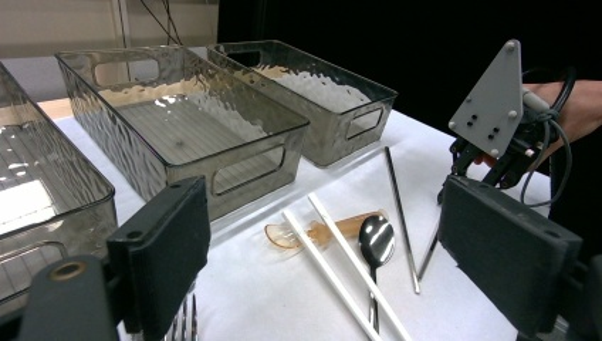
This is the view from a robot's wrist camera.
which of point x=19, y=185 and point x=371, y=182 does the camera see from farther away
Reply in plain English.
Probably point x=371, y=182.

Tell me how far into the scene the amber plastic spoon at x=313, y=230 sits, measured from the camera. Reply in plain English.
I'd estimate 11.3 in.

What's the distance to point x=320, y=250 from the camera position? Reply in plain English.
It's 11.0 in away.

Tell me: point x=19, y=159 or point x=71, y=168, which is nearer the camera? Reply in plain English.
Point x=71, y=168, it seems.

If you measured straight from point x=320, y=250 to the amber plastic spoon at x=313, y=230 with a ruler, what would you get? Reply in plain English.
Around 0.8 in, point to point.

